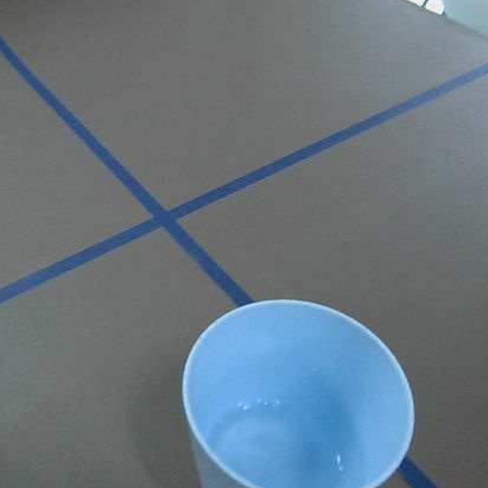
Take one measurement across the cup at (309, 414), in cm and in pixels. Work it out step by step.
Physical size ≈ 7.7 cm
Endpoints: (193, 444), (410, 390)
Apparent size = √((410 - 193)² + (444 - 390)²) = 224 px
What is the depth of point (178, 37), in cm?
58.2
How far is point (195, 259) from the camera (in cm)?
34.9
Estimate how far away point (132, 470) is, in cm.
25.2
